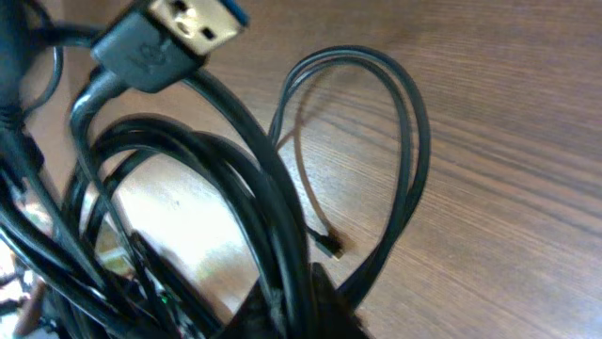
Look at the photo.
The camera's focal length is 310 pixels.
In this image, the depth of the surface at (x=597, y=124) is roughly 15.3 centimetres.
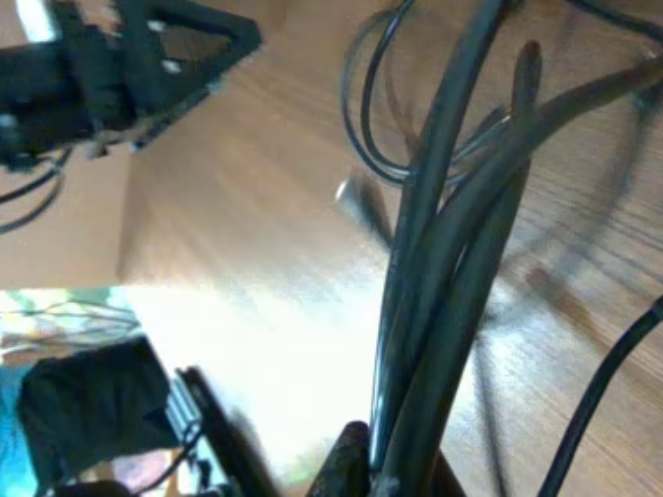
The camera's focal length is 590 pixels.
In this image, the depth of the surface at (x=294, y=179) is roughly 49.5 centimetres.
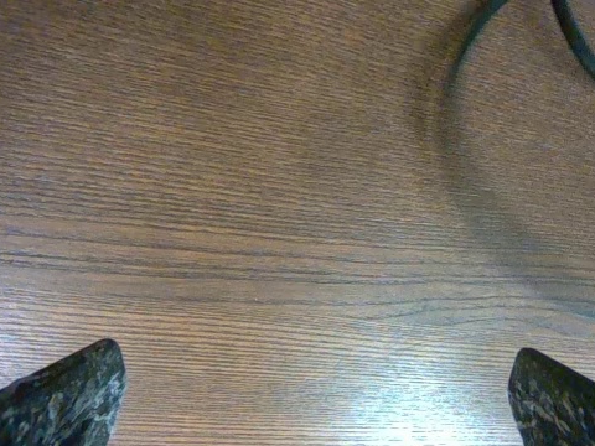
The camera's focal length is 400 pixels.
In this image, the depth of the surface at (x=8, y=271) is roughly 15.6 centimetres.
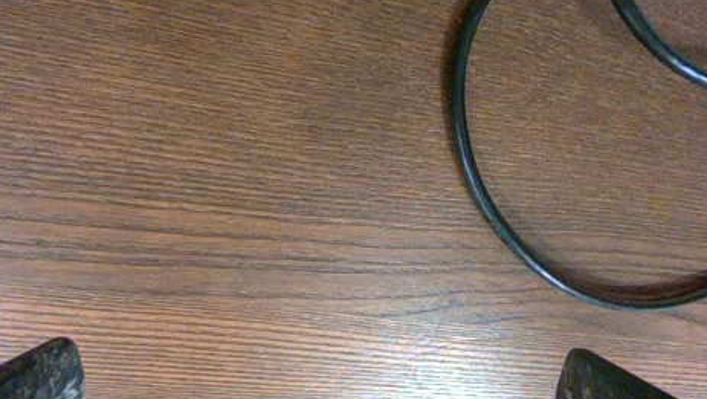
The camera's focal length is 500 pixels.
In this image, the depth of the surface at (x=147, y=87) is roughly 15.1 centimetres.
